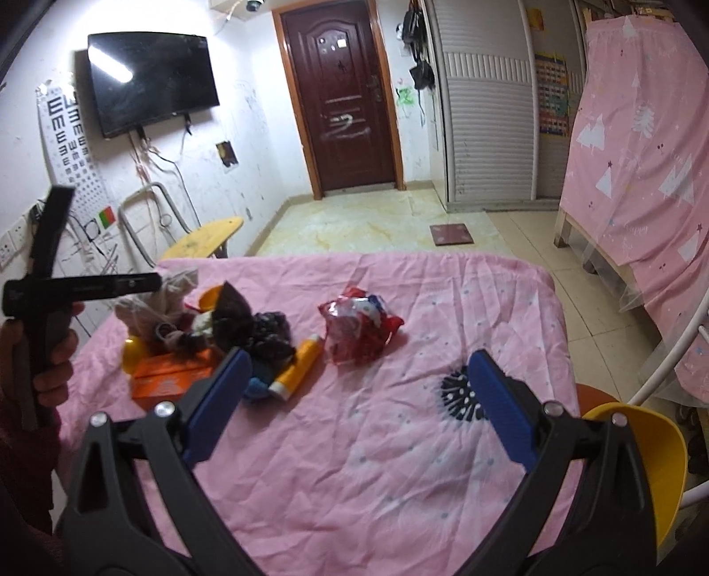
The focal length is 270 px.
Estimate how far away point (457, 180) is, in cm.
182.7
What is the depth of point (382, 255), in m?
0.277
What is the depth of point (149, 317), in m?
0.200
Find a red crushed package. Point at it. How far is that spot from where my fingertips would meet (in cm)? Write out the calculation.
Where the fingertips would meet: at (361, 354), depth: about 12.9 cm
Red crushed package: at (360, 324), depth: about 19.2 cm
Forward = object depth - fingertip depth = 19.2 - 12.9 = 6.3 cm
Right of the fingertips: about 0.0 cm
Down from the fingertips: about -0.4 cm
Distance = sqrt(forward^2 + right^2 + down^2) = sqrt(6.3^2 + 0.0^2 + (-0.4)^2) = 6.3 cm
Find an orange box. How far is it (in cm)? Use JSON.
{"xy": [161, 379], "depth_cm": 17.1}
